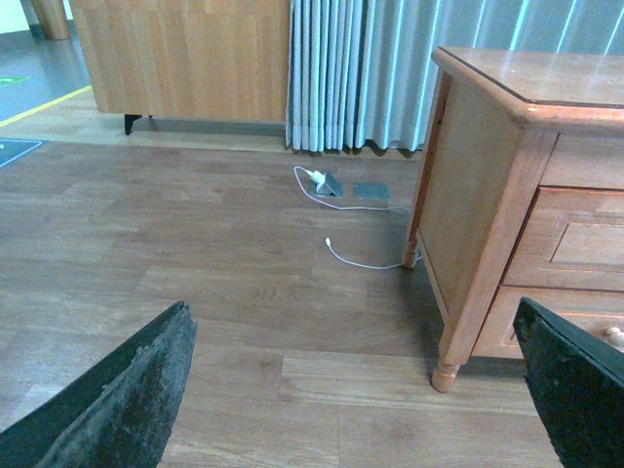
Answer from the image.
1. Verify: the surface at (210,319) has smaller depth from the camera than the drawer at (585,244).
no
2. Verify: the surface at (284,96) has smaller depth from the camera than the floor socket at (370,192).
no
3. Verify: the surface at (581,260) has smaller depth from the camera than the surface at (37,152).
yes
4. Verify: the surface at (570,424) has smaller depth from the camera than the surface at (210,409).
yes
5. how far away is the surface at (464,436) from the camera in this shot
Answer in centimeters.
63.4 centimeters
